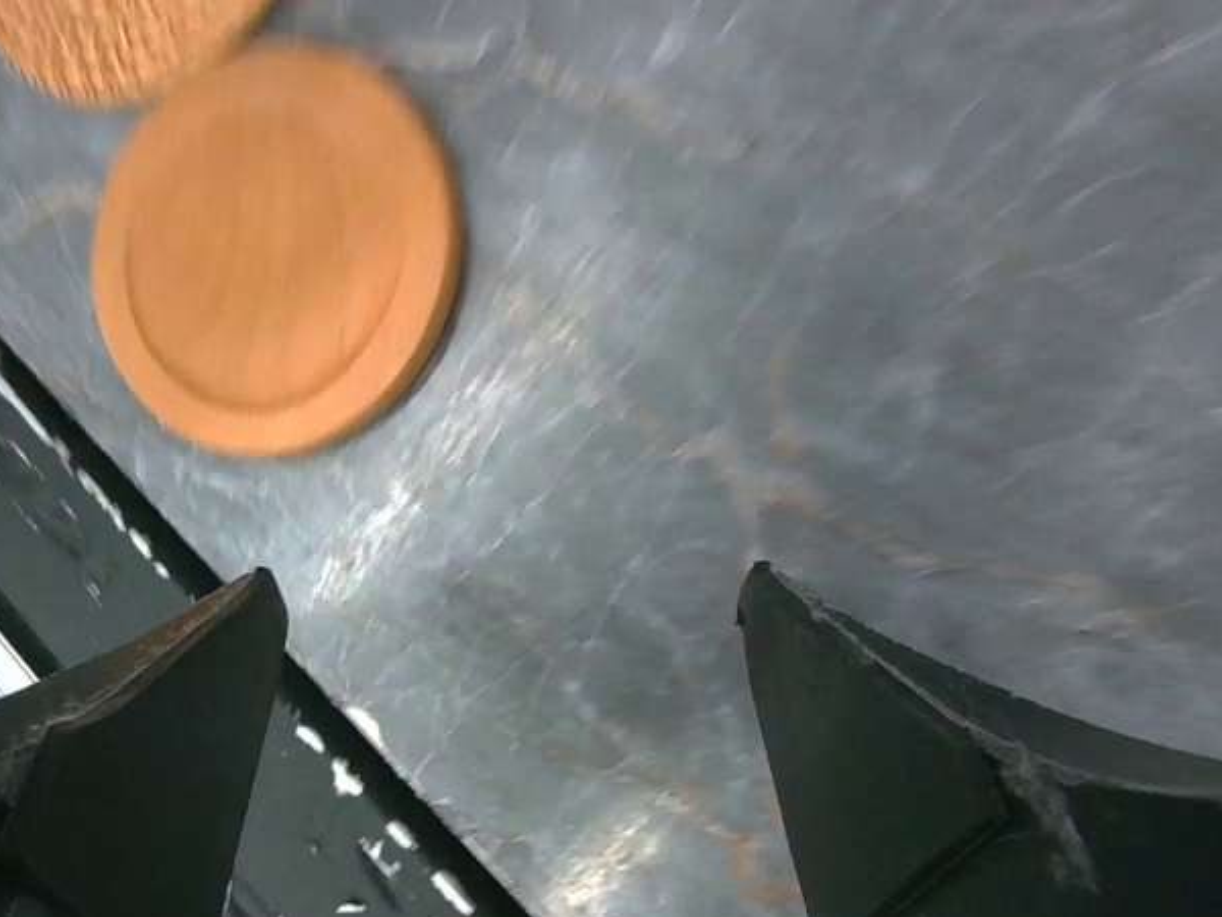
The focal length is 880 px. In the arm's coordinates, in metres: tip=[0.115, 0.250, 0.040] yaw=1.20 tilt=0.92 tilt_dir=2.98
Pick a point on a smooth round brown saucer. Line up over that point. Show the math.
Smooth round brown saucer: pixel (275, 233)
Going straight down, the gripper lands at: (556, 573)
Gap right in the image: about -0.061 m
Gap up in the image: about 0.073 m
Image right, in the arm's axes = (cos(yaw), sin(yaw)) = (cos(1.20), sin(1.20)) = (0.362, 0.932)
Image up, in the arm's axes = (-sin(yaw), cos(yaw)) = (-0.932, 0.362)
Move = gap right * image right + gap up * image up = -0.061 * (0.362, 0.932) + 0.073 * (-0.932, 0.362) = (-0.090, -0.030) m
Goal = tip + move = (0.115, 0.250) + (-0.090, -0.030) = (0.025, 0.220) m
Distance to move = sqrt((-0.090)^2 + (-0.030)^2) = 0.095 m
Lined up already (within 0.02 m)? 0.095 >= 0.02, so no
